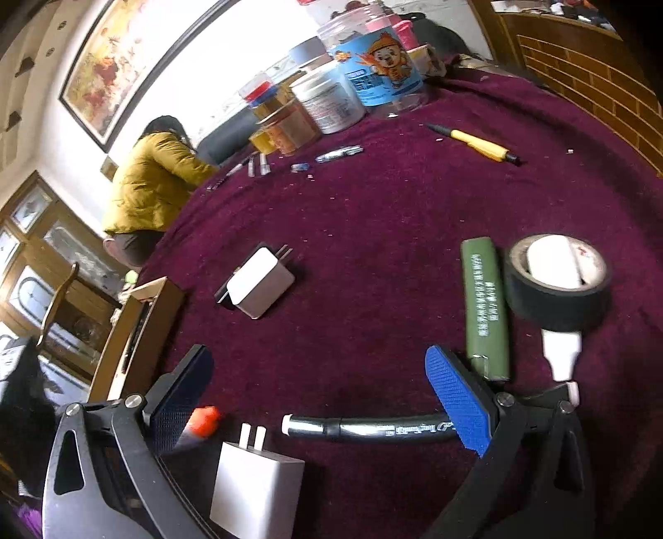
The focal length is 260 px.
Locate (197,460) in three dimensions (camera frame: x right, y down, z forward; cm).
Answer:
(-9.4, 14.7, 14.4)

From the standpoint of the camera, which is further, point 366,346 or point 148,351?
point 148,351

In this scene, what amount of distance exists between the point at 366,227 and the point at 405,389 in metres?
0.125

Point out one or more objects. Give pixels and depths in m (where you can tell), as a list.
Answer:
- black tape roll (557,284)
- green battery (485,307): 0.099 m
- black pen (373,429): 0.096 m
- yellow pen (477,143): 0.168 m
- white tube (562,355)
- orange cap (204,421): 0.149 m

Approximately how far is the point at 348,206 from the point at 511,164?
15.0 centimetres

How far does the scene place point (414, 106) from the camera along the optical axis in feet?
0.884

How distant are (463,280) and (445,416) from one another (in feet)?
0.246

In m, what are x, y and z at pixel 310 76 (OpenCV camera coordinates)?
(-0.012, -0.304, 0.311)

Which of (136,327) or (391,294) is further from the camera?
(136,327)

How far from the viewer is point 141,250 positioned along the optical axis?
2.889 feet

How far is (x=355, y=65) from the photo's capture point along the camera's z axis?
240 millimetres

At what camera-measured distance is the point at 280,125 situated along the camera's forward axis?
0.354 metres

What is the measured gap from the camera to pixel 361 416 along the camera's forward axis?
114 millimetres

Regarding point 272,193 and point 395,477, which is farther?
point 272,193

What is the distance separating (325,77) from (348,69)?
5.2 cm

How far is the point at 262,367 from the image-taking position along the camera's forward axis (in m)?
0.170

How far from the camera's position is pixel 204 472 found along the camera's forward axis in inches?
5.27

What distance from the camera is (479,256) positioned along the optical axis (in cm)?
11.4
